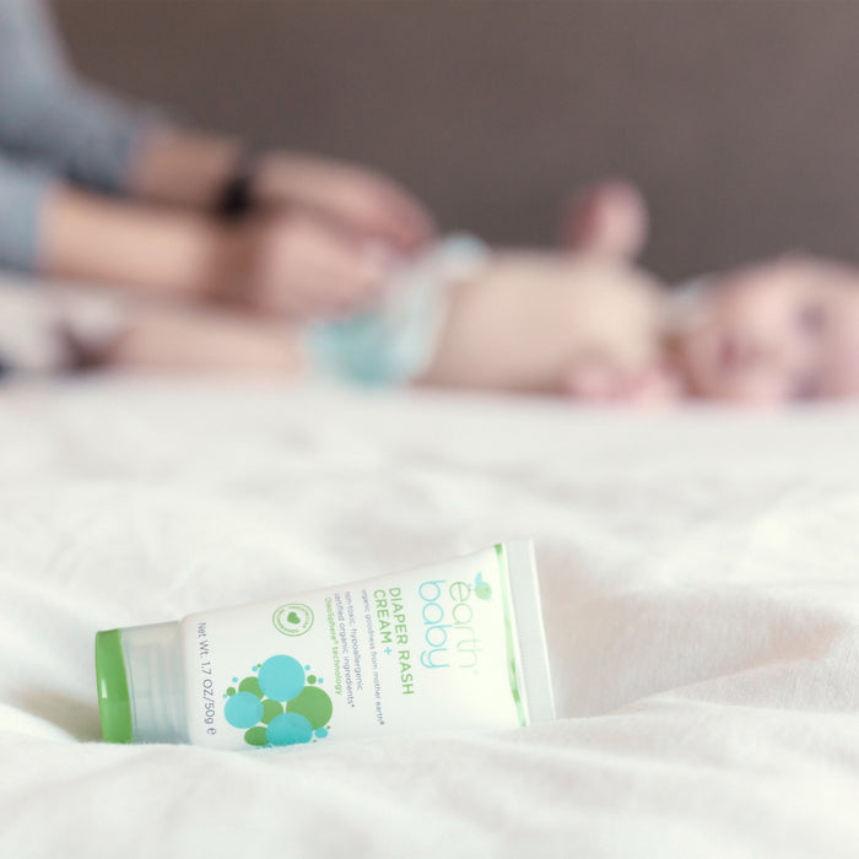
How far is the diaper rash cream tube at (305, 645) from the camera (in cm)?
39.0
